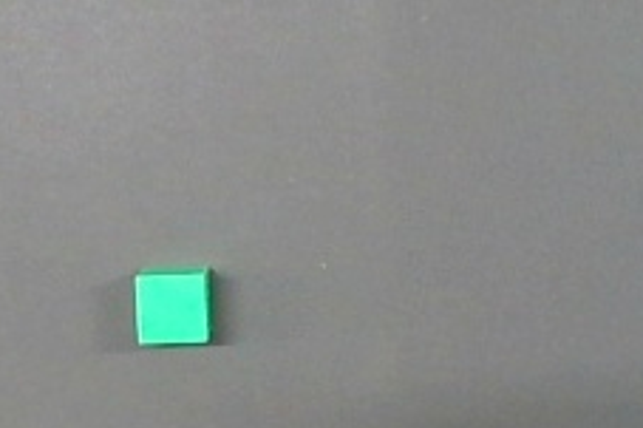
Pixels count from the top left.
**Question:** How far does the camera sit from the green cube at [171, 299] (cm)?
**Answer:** 55.3 centimeters

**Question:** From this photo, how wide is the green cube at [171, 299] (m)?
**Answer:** 0.037 meters

